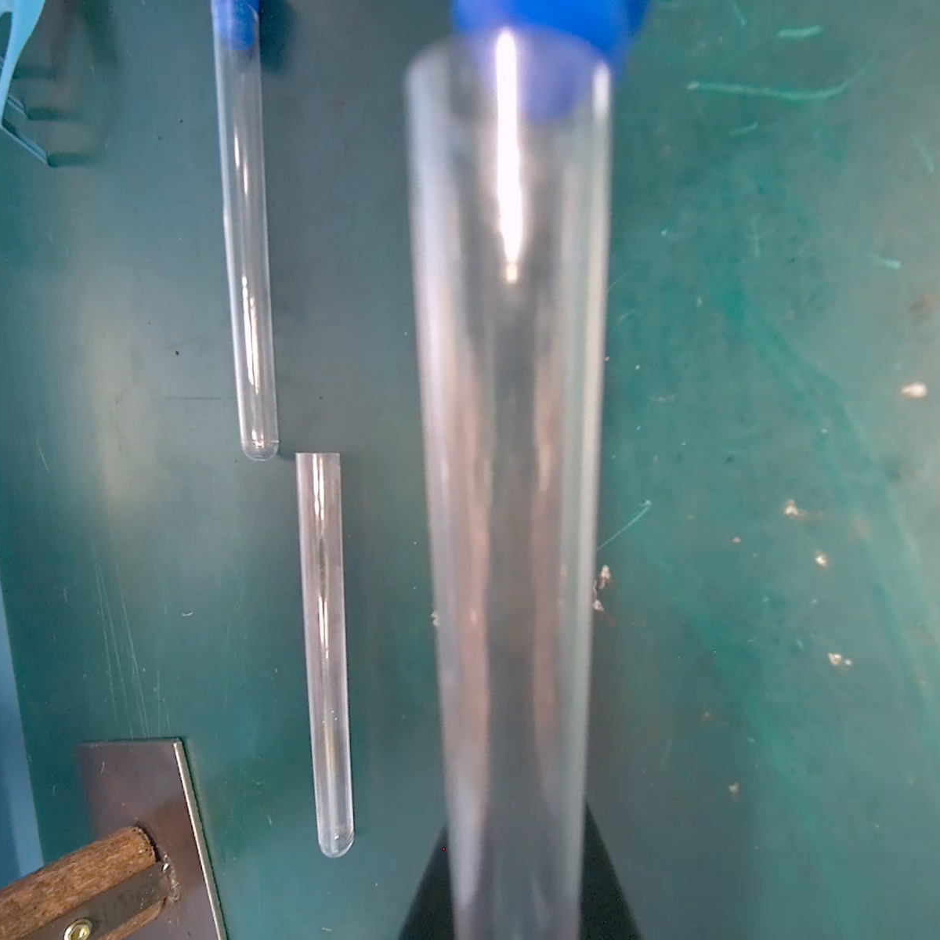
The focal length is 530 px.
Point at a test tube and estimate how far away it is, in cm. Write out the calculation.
Pixel: (320, 517)
Endpoints: (318, 454), (334, 857)
Size in the image = sqrt((334 - 318)^2 + (857 - 454)^2) = 403 px
Physical size: about 14.9 cm
Distance = focal length * physical size / size in the image = 530 * 14.9 / 403 = 19.6 cm
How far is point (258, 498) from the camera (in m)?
0.219
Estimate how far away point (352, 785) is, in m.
0.207
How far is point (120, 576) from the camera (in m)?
0.289
